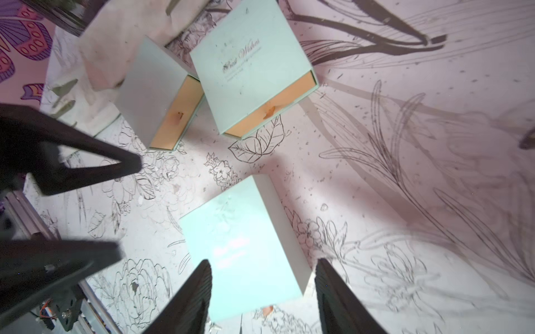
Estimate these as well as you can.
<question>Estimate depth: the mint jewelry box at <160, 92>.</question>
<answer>~20.3 centimetres.</answer>
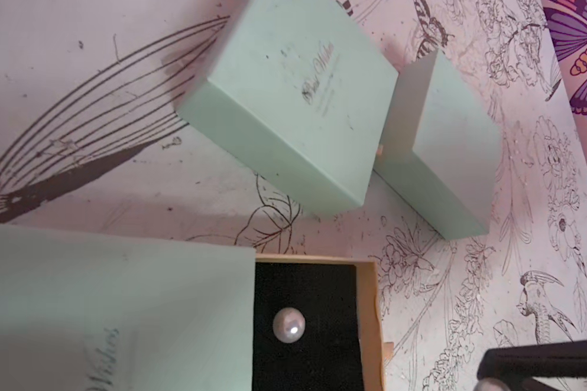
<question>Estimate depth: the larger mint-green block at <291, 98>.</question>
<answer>~17.9 centimetres.</answer>
